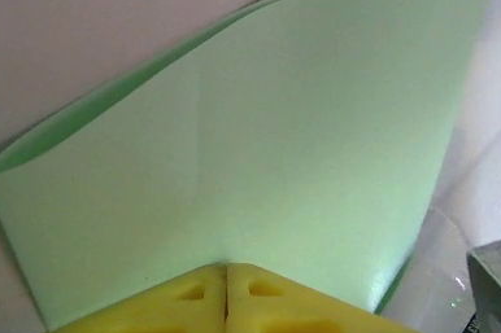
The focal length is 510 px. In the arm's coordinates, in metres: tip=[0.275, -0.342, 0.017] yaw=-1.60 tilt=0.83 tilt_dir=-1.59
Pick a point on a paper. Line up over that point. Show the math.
Paper: pixel (277, 145)
Where the gripper would land: (218, 285)
Error right in the picture ≈ 0.013 m
Error up in the picture ≈ 0.024 m
Picture right, in the arm's axes = (cos(yaw), sin(yaw)) = (cos(-1.60), sin(-1.60)) = (-0.029, -1.000)
Picture up, in the arm's axes = (-sin(yaw), cos(yaw)) = (1.000, -0.029)
Move = error right · picture right + error up · picture up = 0.013 · (-0.029, -1.000) + 0.024 · (1.000, -0.029) = (0.024, -0.014) m
Goal = tip + move = (0.275, -0.342) + (0.024, -0.014) = (0.299, -0.356) m
Length of the move = √(0.024² + (-0.014)²) = 0.028 m
Lined up before moving (within 0.02 m)? 0.028 ≥ 0.02, so no
